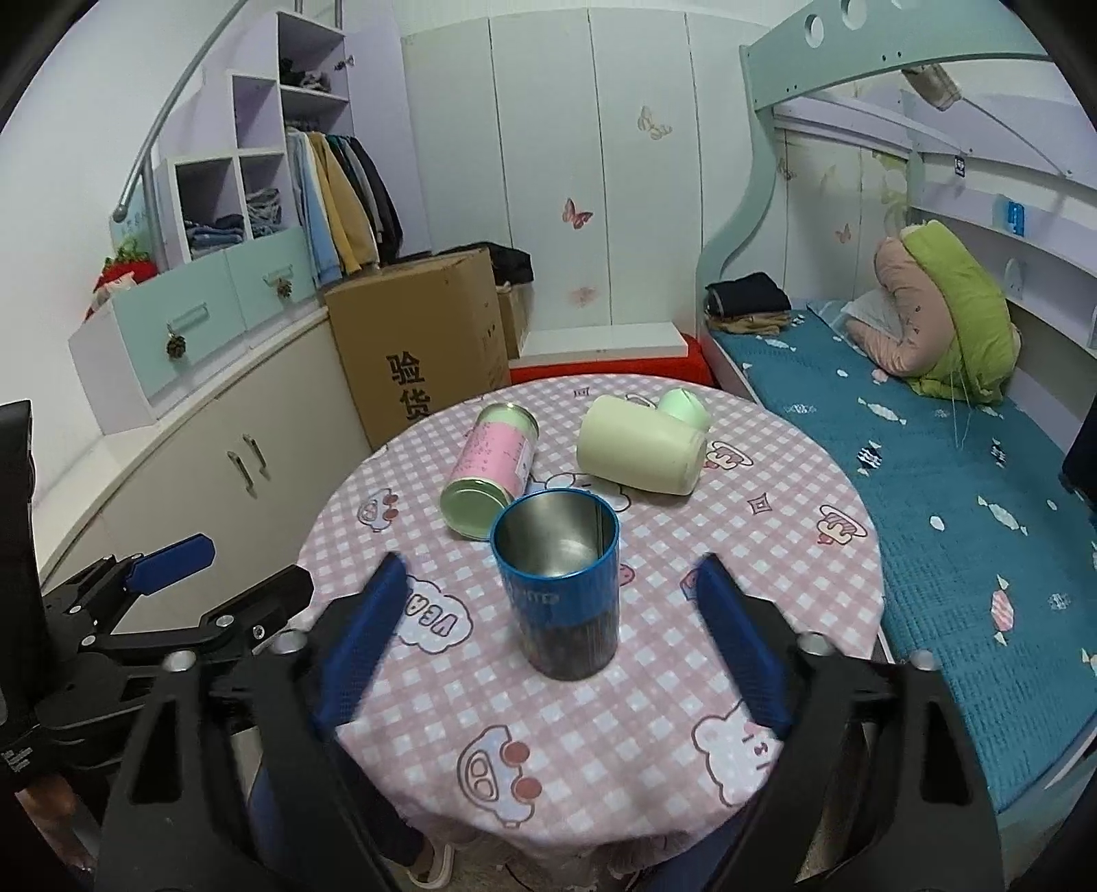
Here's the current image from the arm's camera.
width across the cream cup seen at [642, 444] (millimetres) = 72
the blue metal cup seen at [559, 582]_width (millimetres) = 58
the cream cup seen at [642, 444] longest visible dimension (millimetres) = 111
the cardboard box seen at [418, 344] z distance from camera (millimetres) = 1109
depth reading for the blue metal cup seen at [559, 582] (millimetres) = 187
